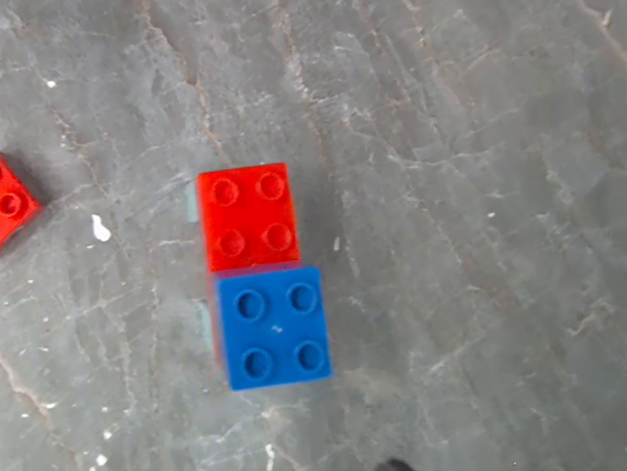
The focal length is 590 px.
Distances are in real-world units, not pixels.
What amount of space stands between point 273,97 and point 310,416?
5.11 inches

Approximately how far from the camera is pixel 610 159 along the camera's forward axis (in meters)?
0.310

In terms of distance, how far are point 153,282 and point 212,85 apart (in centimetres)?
8.6

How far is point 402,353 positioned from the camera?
0.282 m

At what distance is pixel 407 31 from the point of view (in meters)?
0.283

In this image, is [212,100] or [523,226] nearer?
[212,100]

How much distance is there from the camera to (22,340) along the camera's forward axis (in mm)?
235

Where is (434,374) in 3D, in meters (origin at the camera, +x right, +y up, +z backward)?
(0.048, -0.054, -0.286)

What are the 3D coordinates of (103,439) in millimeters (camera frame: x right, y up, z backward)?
(-89, -79, -245)

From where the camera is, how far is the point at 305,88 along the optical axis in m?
0.270

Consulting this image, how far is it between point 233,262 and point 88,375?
9.2 cm

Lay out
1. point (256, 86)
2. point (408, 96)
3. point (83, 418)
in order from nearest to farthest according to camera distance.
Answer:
1. point (83, 418)
2. point (256, 86)
3. point (408, 96)

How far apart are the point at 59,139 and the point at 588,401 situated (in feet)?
0.836

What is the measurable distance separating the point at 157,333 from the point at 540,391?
169mm

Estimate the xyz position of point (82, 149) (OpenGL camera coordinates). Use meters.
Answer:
(-0.101, 0.035, -0.241)

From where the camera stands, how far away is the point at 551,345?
301mm

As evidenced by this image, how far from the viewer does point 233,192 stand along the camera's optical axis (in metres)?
0.202

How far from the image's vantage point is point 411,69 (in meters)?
0.284

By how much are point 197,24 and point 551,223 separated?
181mm

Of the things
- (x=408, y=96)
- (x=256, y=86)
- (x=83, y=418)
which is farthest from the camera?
(x=408, y=96)

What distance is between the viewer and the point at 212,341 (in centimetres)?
25.8

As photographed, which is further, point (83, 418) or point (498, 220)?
point (498, 220)

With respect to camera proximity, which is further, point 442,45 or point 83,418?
point 442,45
